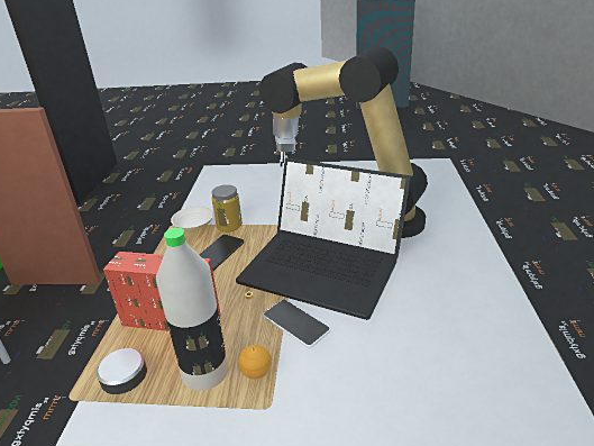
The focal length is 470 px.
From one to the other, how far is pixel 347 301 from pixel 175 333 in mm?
387

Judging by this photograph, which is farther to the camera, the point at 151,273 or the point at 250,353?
the point at 151,273

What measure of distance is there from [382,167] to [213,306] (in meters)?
0.60

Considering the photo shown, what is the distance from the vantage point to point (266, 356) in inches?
33.29

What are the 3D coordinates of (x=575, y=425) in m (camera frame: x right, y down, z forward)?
(0.442, 0.320, 0.755)

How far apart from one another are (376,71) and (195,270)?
2.021 feet

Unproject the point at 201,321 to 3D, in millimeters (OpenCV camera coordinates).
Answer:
(-157, 163, 769)

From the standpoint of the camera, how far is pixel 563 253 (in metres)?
2.26

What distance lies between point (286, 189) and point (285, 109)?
0.678 feet

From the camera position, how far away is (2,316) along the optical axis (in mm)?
2092

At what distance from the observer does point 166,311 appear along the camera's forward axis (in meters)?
0.76

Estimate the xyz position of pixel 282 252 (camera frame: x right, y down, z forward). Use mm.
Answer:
(-37, 73, 1176)

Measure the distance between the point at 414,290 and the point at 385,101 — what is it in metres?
0.44

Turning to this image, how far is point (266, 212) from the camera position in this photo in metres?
1.37

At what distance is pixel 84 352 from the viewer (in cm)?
188.0

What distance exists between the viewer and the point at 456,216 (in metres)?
1.30

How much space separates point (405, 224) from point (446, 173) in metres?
0.41

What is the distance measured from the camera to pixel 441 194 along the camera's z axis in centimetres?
140.6

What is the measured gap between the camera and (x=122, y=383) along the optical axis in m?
0.83
